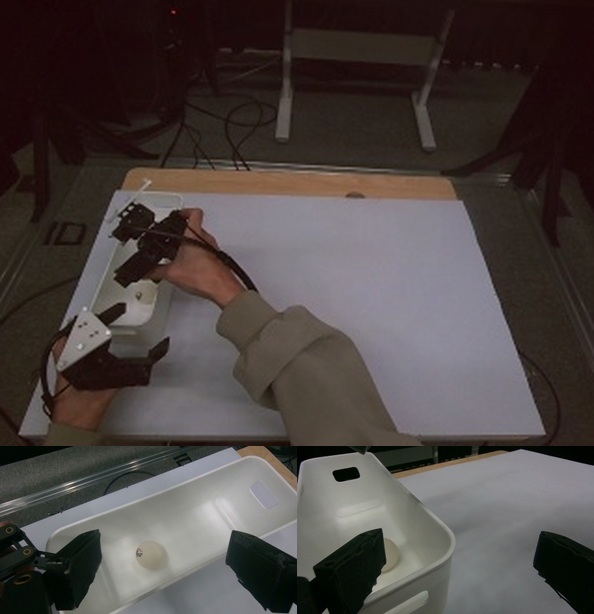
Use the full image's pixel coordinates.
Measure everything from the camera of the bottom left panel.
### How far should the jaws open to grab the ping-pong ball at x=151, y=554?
5.1 cm

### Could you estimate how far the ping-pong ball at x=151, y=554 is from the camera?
24.4 cm

